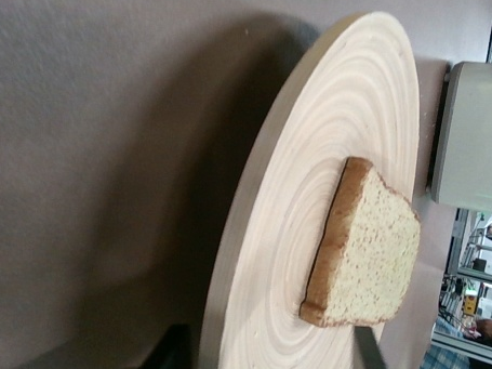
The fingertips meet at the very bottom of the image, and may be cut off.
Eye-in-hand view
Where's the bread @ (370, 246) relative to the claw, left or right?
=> Right
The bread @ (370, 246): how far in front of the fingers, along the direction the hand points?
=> 6.0 inches
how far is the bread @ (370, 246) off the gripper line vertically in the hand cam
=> Up 0.7 inches
